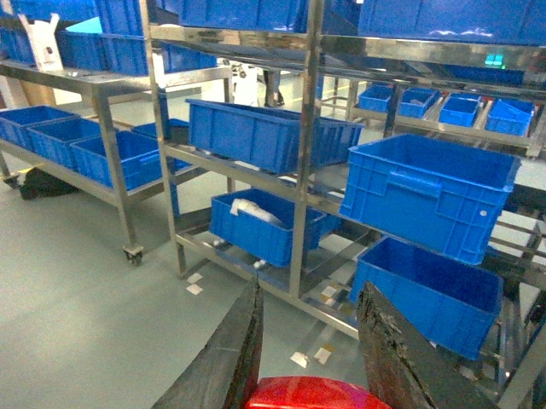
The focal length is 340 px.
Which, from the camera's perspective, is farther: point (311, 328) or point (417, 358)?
point (311, 328)

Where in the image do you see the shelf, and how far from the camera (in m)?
(304, 135), 0.917 m

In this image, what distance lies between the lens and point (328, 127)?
125.0 centimetres

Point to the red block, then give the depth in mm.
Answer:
[306,394], 78 mm

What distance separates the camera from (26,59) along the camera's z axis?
185.1 centimetres

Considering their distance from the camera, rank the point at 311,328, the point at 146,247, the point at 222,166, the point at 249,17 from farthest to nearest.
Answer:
1. the point at 146,247
2. the point at 311,328
3. the point at 222,166
4. the point at 249,17

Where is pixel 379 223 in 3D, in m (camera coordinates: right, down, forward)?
(0.231, 0.024, 0.774)

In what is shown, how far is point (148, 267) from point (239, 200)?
27.19 inches

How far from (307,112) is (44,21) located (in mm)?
1569

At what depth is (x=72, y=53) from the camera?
1.744 meters

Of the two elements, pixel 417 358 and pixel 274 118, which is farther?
pixel 274 118

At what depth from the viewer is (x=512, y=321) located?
1.202 metres

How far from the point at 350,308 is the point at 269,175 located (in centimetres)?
79.8

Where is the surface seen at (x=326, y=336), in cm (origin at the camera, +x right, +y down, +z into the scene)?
(20.1, 50.7, 139.4)

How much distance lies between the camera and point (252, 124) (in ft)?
3.647

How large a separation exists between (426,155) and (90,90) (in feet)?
4.178

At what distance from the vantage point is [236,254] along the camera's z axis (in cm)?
156.8

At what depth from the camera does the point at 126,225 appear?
5.342 ft

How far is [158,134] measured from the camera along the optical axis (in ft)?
4.325
